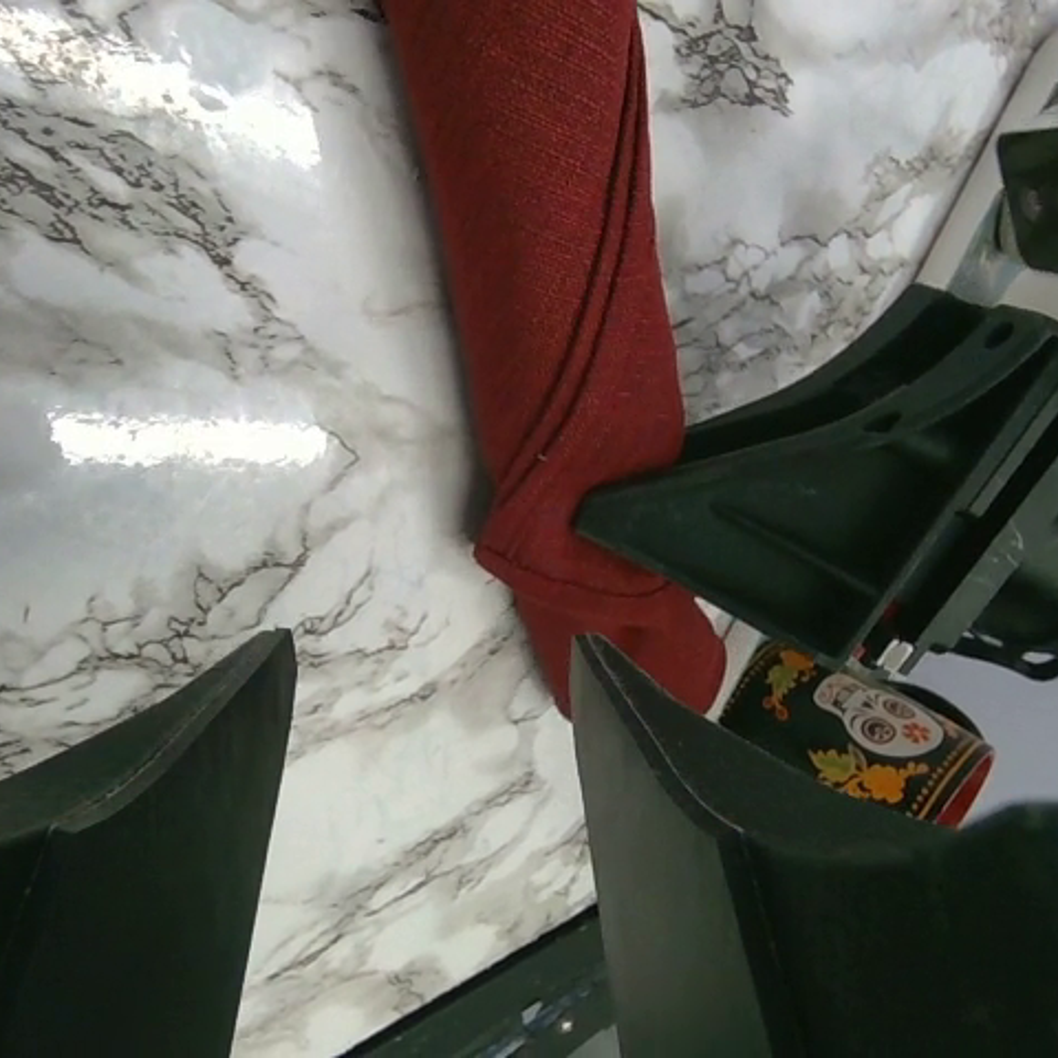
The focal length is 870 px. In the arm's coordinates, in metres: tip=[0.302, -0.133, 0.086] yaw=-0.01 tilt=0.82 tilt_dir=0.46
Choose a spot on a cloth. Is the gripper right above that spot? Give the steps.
Cloth: pixel (527, 89)
Spot straight below the gripper: (217, 504)
Offset right in the image ≈ 0.064 m
Offset up in the image ≈ 0.083 m
Image right, in the arm's axes = (cos(yaw), sin(yaw)) = (cos(-0.01), sin(-0.01)) = (1.000, -0.010)
Image up, in the arm's axes = (-sin(yaw), cos(yaw)) = (0.010, 1.000)
Move = offset right * image right + offset up * image up = 0.064 * (1.000, -0.010) + 0.083 * (0.010, 1.000) = (0.065, 0.082) m
New position = tip + move = (0.302, -0.133) + (0.065, 0.082) = (0.367, -0.051) m
Distance to move = sqrt(0.065^2 + 0.082^2) = 0.105 m
Lined up (within 0.02 m)? 0.105 >= 0.02, so no
